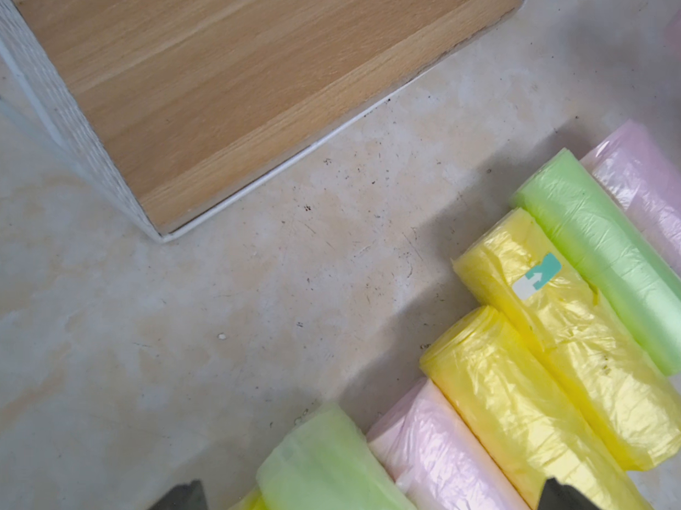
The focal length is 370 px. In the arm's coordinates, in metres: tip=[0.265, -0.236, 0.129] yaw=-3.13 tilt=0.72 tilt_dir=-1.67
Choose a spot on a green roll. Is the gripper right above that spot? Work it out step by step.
Green roll: at (336, 508)
Going straight down, the gripper lands at: (347, 451)
Offset right in the picture ≈ -0.004 m
Offset up in the picture ≈ -0.020 m
Picture right, in the arm's axes = (cos(yaw), sin(yaw)) = (cos(-3.13), sin(-3.13)) = (-1.000, -0.012)
Picture up, in the arm's axes = (-sin(yaw), cos(yaw)) = (0.012, -1.000)
Move = offset right × picture right + offset up × picture up = -0.004 × (-1.000, -0.012) + (-0.020) × (0.012, -1.000) = (0.004, 0.020) m
Goal = tip + move = (0.265, -0.236) + (0.004, 0.020) = (0.269, -0.216) m
Distance to move = √(0.004² + 0.020²) = 0.02040 m
Lined up (within 0.02 m)? 0.02040 ≥ 0.02, so no
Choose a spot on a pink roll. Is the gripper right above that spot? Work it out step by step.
Pink roll: at (460, 497)
Going straight down, the gripper lands at: (347, 451)
Offset right in the picture ≈ 0.053 m
Offset up in the picture ≈ -0.021 m
Picture right, in the arm's axes = (cos(yaw), sin(yaw)) = (cos(-3.13), sin(-3.13)) = (-1.000, -0.012)
Picture up, in the arm's axes = (-sin(yaw), cos(yaw)) = (0.012, -1.000)
Move = offset right × picture right + offset up × picture up = 0.053 × (-1.000, -0.012) + (-0.021) × (0.012, -1.000) = (-0.053, 0.020) m
Goal = tip + move = (0.265, -0.236) + (-0.053, 0.020) = (0.212, -0.216) m
Distance to move = √((-0.053)² + 0.020²) = 0.057 m
Lined up (within 0.02 m)? 0.057 ≥ 0.02, so no
